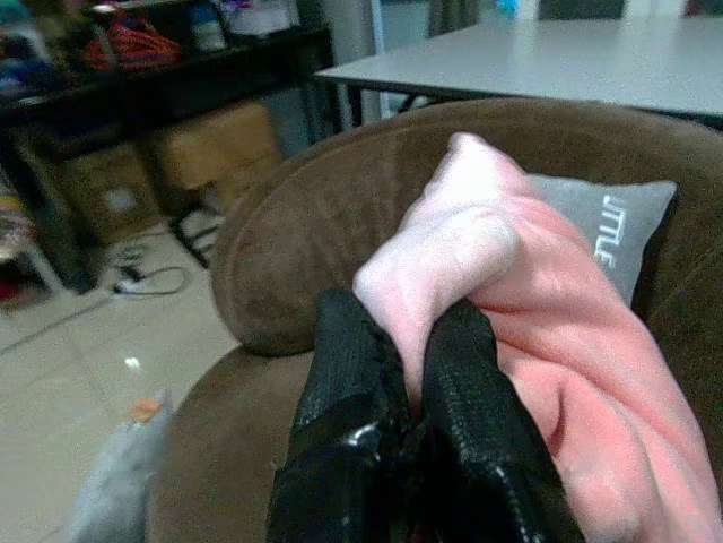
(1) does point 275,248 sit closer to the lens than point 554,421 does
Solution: no
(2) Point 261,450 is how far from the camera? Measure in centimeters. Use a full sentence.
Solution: Seen from the camera, point 261,450 lies at a depth of 63 centimetres.
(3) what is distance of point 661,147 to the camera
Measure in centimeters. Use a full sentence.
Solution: The estimated depth of point 661,147 from the camera is 53 centimetres.
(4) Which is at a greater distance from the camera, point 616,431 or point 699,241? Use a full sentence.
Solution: When point 616,431 and point 699,241 are compared by camera distance, the farther is point 699,241.
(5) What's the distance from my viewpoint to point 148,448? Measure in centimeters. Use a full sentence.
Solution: Judging by eye, point 148,448 is 73 centimetres from the camera.
